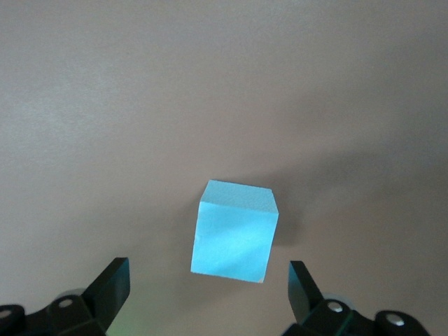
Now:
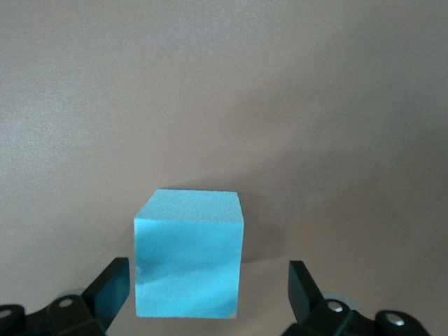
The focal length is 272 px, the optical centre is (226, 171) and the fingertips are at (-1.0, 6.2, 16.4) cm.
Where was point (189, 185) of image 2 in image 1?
[234, 179]
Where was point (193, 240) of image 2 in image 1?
[239, 222]
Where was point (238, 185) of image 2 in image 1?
[273, 183]
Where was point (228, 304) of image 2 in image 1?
[258, 272]
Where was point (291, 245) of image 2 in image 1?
[312, 237]
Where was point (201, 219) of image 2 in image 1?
[247, 207]
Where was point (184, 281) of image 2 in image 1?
[228, 251]
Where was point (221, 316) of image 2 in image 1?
[252, 279]
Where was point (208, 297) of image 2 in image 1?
[244, 265]
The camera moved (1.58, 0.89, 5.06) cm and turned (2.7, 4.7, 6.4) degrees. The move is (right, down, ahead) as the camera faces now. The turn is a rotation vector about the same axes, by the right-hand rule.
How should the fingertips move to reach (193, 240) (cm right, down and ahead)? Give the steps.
Match in image 1: (239, 222)
Lens distortion: small
Without the rotation = (239, 222) rotated by (-2.7, -4.7, -6.4) degrees = (223, 235)
Parallax in x = 223 - 193 = 30 px
Pixels from centre = 223 - 226 = -3 px
Depth = (focal length * move right - pixels from centre * move ahead) / parallax = (272 * 1.58 - (-3) * 5.06) / 30 = (429.76 - (-15.18)) / 30 = 444.94 / 30 = 14.8 cm
Right of the camera = (x - centre x) * depth / focal length = (193 - 226) * 14.8 / 272 = -1.8 cm
Down from the camera = (y - centre y) * depth / focal length = (240 - 171) * 14.8 / 272 = 3.8 cm
Offset = (right, down, depth) - fingertips = (-1.8, 3.8, 14.8) - (-1.0, 6.2, 16.4) = (-0.8, -2.4, -1.6) cm
Between the fingers? no
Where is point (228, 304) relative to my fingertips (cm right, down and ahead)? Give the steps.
Match in image 1: (258, 272)
Lens distortion: small
Without the rotation = (258, 272) rotated by (-2.7, -4.7, -6.4) degrees = (248, 283)
Parallax in y = 283 - 304 = -21 px
Pixels from centre = 283 - 171 = 112 px
Depth = (focal length * move down - pixels from centre * move ahead) / parallax = (272 * 0.89 - 112 * 5.06) / (-21) = (242.08 - 566.72) / (-21) = -324.64 / (-21) = 15.5 cm
Right of the camera = (x - centre x) * depth / focal length = (228 - 226) * 15.5 / 272 = 0.1 cm
Down from the camera = (y - centre y) * depth / focal length = (304 - 171) * 15.5 / 272 = 7.6 cm
Offset = (right, down, depth) - fingertips = (0.1, 7.6, 15.5) - (-1.0, 6.2, 16.4) = (1.1, 1.4, -0.9) cm
Between the fingers? maybe
